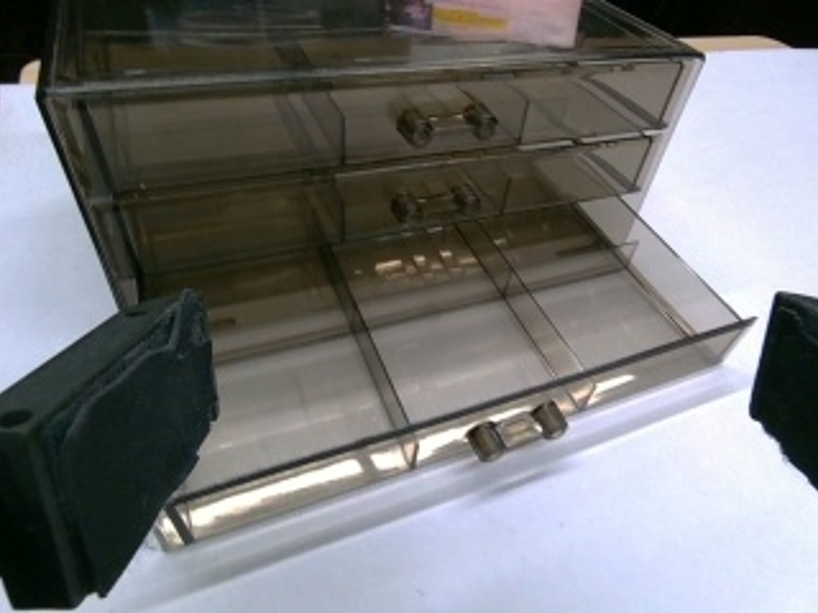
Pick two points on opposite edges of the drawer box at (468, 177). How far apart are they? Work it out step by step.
Actual size ~ 23.3 cm
Endpoints: (112, 276), (673, 121)
Apparent size = sqrt((673 - 112)**2 + (276 - 121)**2) = 582 px
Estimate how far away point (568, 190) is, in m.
0.25
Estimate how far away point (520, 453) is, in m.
0.20
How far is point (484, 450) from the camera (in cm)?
18.5
